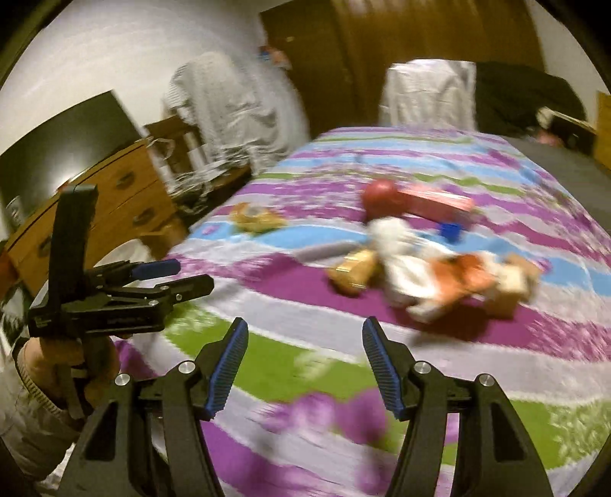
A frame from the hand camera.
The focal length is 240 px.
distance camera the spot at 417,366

around 73 millimeters

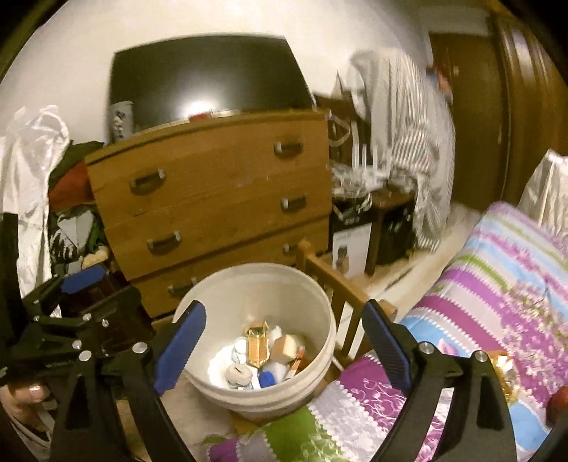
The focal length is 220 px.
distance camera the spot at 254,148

around 589 millimeters

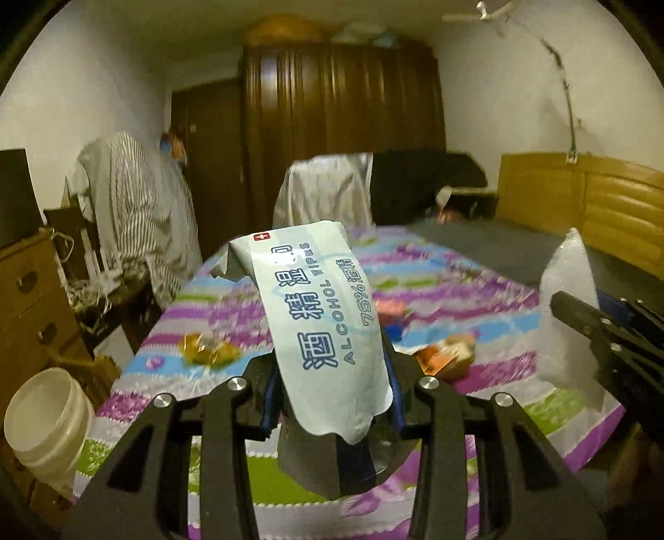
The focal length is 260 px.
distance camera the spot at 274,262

around 93 millimeters

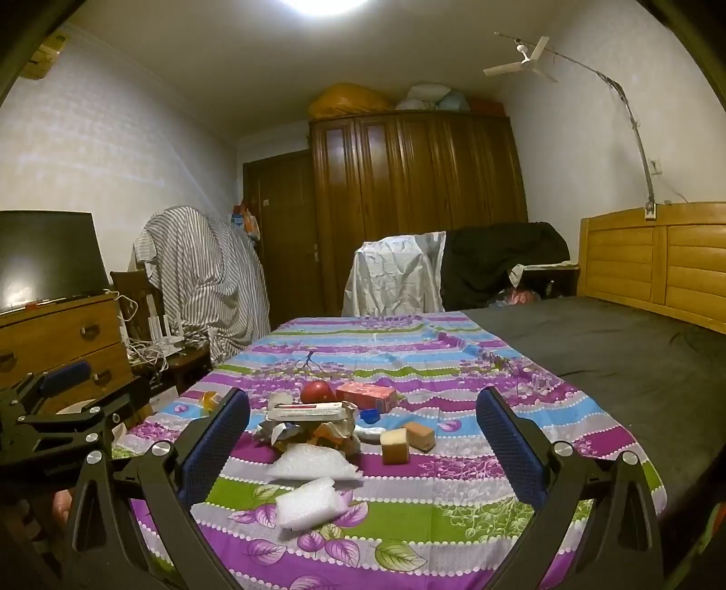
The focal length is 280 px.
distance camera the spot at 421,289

around 1789 millimeters

